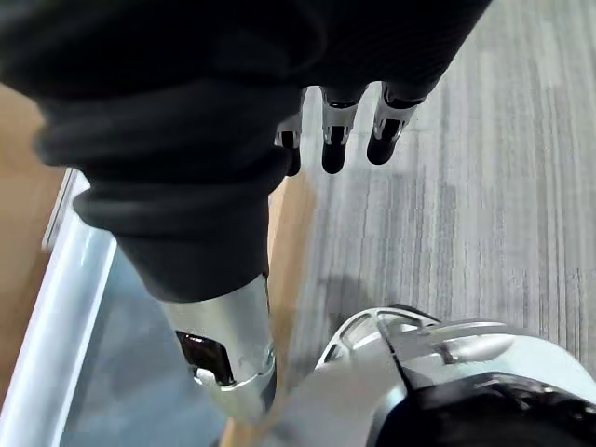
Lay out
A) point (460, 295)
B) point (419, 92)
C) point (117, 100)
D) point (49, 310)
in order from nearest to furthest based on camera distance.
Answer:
point (117, 100), point (419, 92), point (49, 310), point (460, 295)

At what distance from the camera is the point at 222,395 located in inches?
3.30

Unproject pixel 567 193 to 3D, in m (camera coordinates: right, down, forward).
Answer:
(0.494, -0.073, 0.500)

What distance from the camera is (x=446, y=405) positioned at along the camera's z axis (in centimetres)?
11.2

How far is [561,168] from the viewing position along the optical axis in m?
0.51

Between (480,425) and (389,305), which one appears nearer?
(480,425)

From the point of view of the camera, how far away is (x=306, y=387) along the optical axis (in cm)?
12.8

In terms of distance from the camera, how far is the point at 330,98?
0.409ft

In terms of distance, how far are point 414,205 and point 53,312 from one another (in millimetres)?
569

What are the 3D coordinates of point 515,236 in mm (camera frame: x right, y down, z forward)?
(403, 3, 507)

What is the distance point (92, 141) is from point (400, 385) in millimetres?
118

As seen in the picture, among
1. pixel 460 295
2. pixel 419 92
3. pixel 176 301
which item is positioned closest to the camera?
pixel 176 301

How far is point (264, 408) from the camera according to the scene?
93 millimetres

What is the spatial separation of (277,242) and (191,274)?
1.549ft

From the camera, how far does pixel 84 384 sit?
0.18m

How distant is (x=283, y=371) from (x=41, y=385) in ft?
1.54

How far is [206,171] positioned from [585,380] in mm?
163

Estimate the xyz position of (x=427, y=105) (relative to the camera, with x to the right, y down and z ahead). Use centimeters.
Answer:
(29.4, -27.7, 60.9)

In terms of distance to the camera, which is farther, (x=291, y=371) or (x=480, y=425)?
(x=291, y=371)

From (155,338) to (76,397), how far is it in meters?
0.08

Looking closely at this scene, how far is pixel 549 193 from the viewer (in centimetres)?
50.7

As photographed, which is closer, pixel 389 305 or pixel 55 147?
pixel 55 147

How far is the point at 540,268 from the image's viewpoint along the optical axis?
1.588ft
